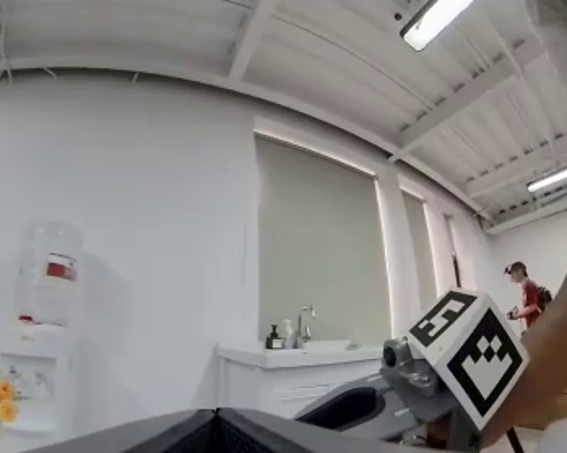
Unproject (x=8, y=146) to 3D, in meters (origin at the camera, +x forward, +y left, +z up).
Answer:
(0.973, 1.672, 0.656)

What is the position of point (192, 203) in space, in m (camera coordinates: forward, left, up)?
(1.458, 0.549, 0.155)

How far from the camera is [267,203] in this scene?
1898 mm

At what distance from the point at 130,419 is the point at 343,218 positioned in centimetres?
221.5

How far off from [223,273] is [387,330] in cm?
165.8

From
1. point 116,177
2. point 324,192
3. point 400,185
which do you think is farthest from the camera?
point 400,185

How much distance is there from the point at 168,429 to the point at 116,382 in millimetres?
1287

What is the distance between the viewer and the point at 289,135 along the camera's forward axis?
230.4 centimetres

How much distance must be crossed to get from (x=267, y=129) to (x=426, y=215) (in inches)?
93.87

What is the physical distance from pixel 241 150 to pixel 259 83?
2.147 ft

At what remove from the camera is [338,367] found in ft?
3.30

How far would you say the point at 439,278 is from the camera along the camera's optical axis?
2920mm

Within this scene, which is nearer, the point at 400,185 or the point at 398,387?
the point at 398,387

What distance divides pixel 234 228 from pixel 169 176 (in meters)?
0.53

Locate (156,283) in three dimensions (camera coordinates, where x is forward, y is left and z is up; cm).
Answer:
(116.2, 67.0, -29.0)

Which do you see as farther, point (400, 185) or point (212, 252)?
point (400, 185)

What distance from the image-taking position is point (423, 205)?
3339mm

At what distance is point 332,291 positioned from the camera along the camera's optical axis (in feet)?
6.28

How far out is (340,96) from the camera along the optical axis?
2.33 metres

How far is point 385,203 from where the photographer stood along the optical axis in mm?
2710

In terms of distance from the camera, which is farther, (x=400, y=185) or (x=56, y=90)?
(x=400, y=185)

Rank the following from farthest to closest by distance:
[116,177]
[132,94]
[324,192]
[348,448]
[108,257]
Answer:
[324,192] → [132,94] → [116,177] → [108,257] → [348,448]

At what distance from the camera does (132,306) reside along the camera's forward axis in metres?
1.05
